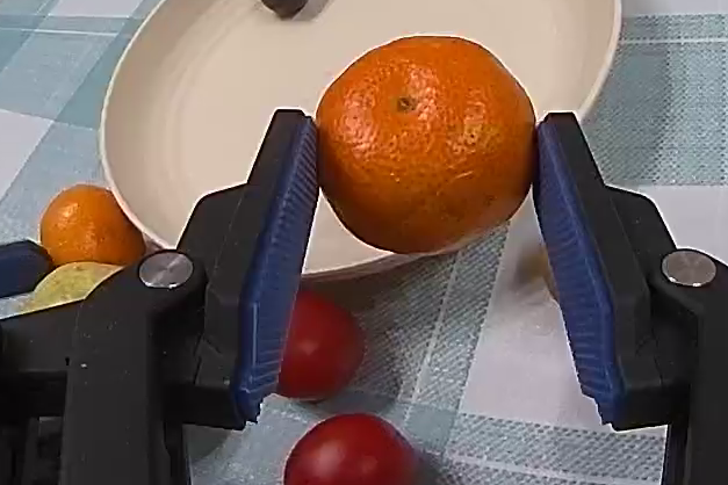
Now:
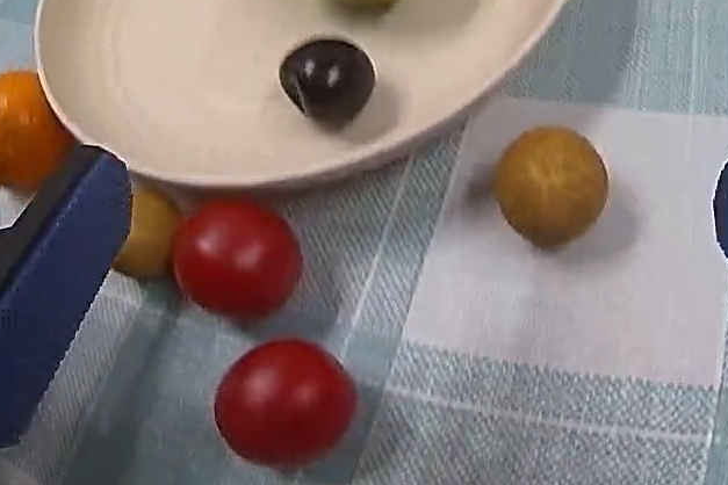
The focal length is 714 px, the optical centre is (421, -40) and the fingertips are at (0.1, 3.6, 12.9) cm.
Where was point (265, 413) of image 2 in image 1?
[330, 483]
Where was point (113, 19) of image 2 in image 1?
[172, 121]
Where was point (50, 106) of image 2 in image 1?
[120, 207]
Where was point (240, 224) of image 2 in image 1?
[303, 312]
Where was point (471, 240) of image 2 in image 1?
[522, 318]
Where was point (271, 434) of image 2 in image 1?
out of view
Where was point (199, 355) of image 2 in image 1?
[266, 433]
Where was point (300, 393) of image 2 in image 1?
[363, 464]
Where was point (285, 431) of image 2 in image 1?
out of view
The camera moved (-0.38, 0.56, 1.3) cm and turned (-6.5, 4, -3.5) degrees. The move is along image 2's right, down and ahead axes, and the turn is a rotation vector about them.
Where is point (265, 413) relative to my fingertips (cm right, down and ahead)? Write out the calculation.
Match in image 1: (330, 483)
Lens distortion: too large to triangulate
Depth ≈ 12.3 cm
Right of the camera ≈ -3.2 cm
Down from the camera ≈ 9.3 cm
Offset = (right, down, depth) − fingertips = (-3.2, 9.3, 12.3) − (0.1, 3.6, 12.9) = (-3.3, 5.7, -0.6) cm
Between the fingers? no
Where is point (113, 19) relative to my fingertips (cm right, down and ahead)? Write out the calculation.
Match in image 1: (172, 121)
Lens distortion: too large to triangulate
Depth ≈ 24.9 cm
Right of the camera ≈ -11.6 cm
Down from the camera ≈ 2.2 cm
Offset = (right, down, depth) − fingertips = (-11.6, 2.2, 24.9) − (0.1, 3.6, 12.9) = (-11.7, -1.4, 12.0) cm
Between the fingers? no
